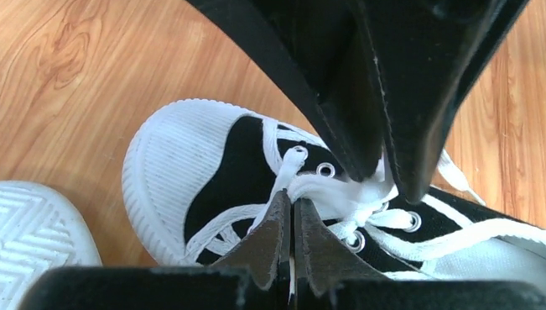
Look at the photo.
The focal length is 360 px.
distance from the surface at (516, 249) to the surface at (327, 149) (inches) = 4.1
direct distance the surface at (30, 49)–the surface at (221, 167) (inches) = 6.5
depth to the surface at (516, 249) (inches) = 6.5
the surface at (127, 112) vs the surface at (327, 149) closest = surface at (327, 149)
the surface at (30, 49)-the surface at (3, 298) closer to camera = surface at (3, 298)
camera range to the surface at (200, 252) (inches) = 6.3
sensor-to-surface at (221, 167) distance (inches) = 6.9
